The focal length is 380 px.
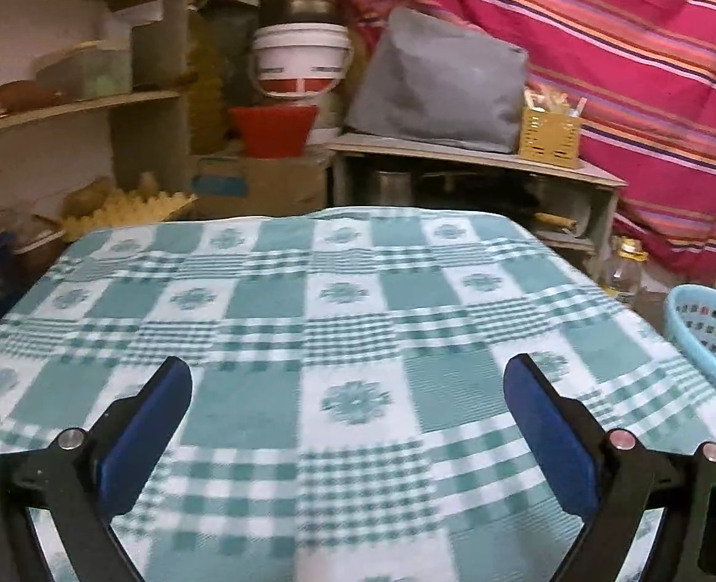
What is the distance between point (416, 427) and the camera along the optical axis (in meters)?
0.246

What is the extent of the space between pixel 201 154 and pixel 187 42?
1.026 feet

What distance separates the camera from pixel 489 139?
2.910 feet

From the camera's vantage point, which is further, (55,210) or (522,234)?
(55,210)

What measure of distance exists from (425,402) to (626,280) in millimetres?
1189

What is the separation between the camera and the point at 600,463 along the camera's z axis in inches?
2.48

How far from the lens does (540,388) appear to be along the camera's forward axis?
0.092 metres

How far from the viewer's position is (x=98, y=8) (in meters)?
0.588

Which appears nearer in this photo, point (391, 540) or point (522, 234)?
point (391, 540)

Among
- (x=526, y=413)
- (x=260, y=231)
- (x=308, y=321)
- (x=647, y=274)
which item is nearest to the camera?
(x=526, y=413)

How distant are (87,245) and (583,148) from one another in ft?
4.506

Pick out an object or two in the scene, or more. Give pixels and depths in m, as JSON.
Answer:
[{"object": "green checked tablecloth", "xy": [346, 305], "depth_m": 0.377}, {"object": "white bucket", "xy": [300, 58], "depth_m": 0.923}, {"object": "striped red cloth", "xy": [592, 15], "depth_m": 0.847}]

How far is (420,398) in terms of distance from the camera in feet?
0.885

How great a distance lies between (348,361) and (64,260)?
0.438m

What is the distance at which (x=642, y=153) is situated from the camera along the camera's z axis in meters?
1.011

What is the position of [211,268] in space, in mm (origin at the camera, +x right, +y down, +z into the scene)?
(-177, -25, 438)

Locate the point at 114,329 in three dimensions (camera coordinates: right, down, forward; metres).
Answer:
(-0.236, 0.043, 0.316)

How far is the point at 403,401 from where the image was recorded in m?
0.267
